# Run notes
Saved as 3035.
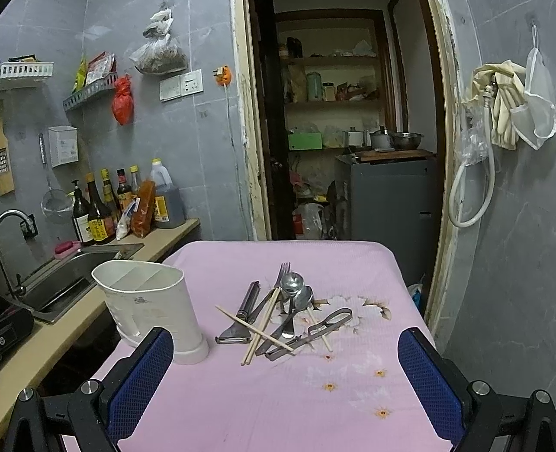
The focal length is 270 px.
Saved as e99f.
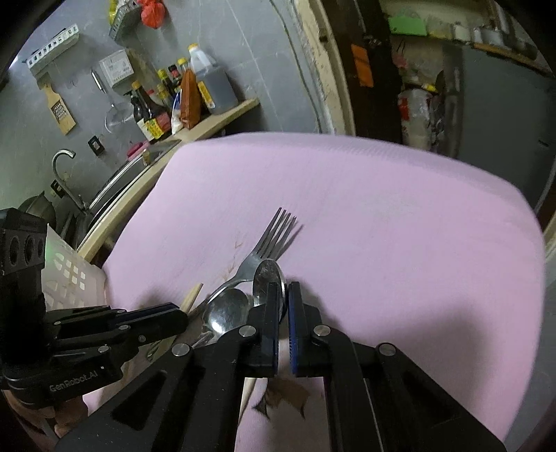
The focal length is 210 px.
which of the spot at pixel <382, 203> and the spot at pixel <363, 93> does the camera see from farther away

spot at pixel <363, 93>

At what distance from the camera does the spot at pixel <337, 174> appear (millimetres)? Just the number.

180

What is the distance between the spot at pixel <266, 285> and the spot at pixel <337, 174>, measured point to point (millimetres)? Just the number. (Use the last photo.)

115

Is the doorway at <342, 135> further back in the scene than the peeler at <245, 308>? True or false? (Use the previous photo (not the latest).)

True

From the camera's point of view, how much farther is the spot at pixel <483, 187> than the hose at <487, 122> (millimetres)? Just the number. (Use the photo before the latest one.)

181

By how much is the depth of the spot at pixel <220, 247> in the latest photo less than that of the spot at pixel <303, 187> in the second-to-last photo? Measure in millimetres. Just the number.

1876

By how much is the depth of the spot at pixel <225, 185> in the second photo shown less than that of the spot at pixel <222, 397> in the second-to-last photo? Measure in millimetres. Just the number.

39

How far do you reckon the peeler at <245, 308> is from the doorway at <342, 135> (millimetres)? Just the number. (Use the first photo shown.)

1865

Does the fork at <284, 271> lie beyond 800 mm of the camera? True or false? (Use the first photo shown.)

False

